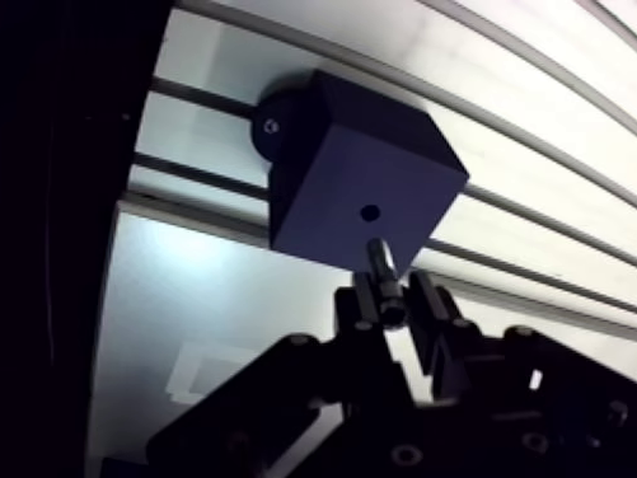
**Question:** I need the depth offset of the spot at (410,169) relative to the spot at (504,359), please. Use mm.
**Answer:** approx. 109 mm

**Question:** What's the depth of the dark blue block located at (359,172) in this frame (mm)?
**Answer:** approx. 219 mm

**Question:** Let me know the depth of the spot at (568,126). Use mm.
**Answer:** approx. 292 mm

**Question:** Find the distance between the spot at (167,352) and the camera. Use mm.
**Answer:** approx. 373 mm

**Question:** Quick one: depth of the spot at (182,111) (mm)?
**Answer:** approx. 261 mm

